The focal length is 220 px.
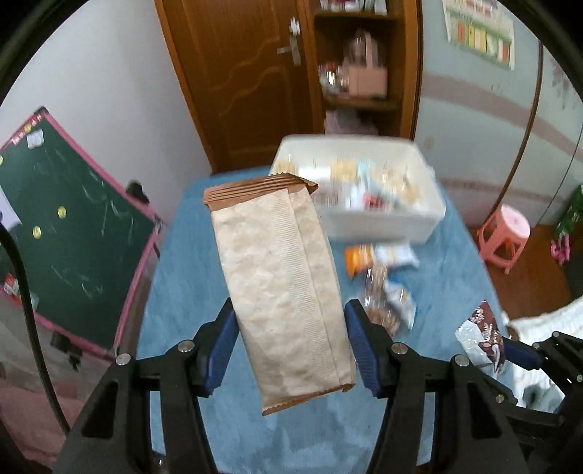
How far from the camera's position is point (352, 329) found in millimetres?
96

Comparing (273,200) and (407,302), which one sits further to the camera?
(407,302)

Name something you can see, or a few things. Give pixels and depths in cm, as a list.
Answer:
- bench [190, 255]: 41.5 cm
- tan packet [281, 292]: 10.5 cm

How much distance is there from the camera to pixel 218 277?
0.375m

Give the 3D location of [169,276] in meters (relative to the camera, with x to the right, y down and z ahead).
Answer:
(-0.235, 0.057, 0.390)

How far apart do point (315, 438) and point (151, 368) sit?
257 millimetres

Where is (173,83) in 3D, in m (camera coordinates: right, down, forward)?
(-0.762, -1.068, 1.023)

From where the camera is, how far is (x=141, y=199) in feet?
2.164

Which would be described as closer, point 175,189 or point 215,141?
point 175,189

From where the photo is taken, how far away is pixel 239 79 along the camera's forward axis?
3.750 ft

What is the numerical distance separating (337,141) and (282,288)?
1.607 feet

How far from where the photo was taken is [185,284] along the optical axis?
1.230 ft

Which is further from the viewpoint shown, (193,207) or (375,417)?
(193,207)

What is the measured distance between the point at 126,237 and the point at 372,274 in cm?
71.7

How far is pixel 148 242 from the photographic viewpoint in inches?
26.40

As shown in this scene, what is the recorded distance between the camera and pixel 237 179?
0.549 meters

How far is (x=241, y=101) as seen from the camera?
50.21 inches

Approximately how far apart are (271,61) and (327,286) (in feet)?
4.933
